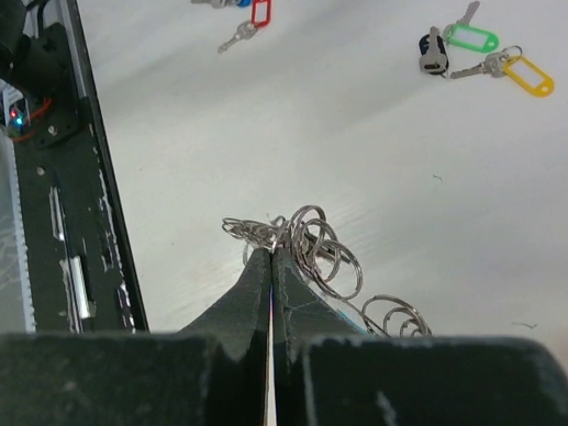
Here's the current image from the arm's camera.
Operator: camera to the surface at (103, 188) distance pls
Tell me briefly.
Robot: The surface at (103, 188) sits about 48.3 cm away.
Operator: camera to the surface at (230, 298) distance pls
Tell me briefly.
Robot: The surface at (230, 298) sits about 9.8 cm away.
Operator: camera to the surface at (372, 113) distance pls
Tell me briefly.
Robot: The surface at (372, 113) sits about 41.7 cm away.
